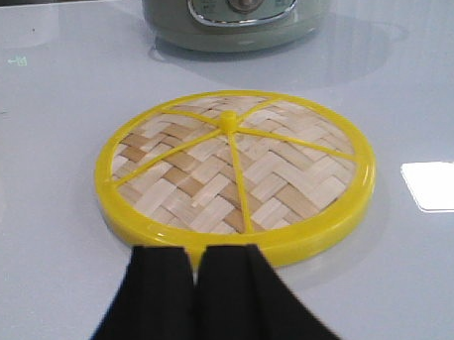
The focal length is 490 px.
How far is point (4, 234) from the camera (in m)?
0.364
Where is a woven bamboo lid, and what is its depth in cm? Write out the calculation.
Position in the image: (269, 170)
Edge pixels: (95, 178), (374, 178)
Span in pixels = 374 - 95 = 279 px
Actual span ~ 20.7 cm
Depth = focal length * actual span / span in pixels = 490 * 20.7 / 279 = 36.4 cm
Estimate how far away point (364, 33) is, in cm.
63.1
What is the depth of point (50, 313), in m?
0.300
